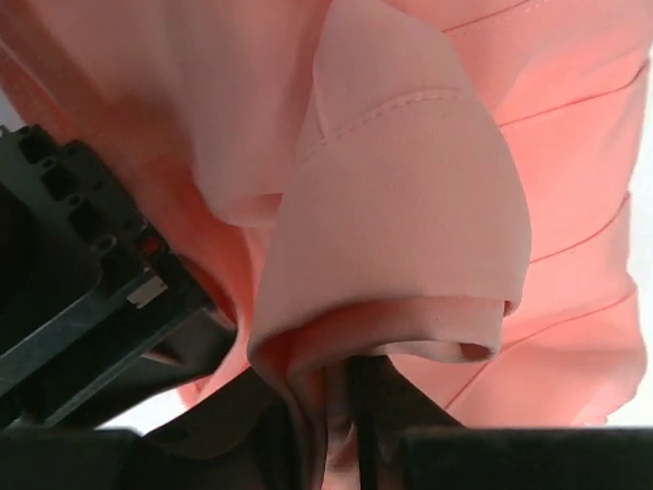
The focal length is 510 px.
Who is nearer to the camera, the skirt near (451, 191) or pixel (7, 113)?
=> Should be the skirt near (451, 191).
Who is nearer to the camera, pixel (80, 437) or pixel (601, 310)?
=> Should be pixel (80, 437).
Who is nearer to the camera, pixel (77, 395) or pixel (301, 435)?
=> Should be pixel (301, 435).
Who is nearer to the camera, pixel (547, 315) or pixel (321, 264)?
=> Should be pixel (321, 264).
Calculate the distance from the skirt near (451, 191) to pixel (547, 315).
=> Roughly 105 millimetres.
